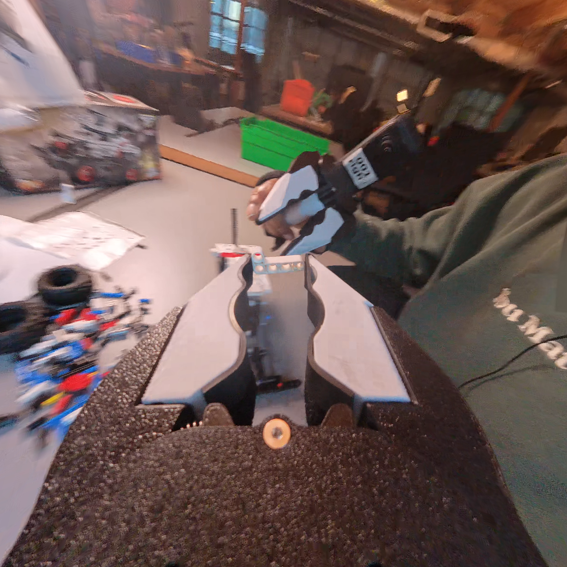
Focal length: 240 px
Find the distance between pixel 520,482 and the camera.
About 166 millimeters from the camera.
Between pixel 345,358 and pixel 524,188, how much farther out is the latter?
I'd say 196 millimeters.
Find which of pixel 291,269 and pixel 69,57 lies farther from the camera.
Pixel 69,57 is further away.
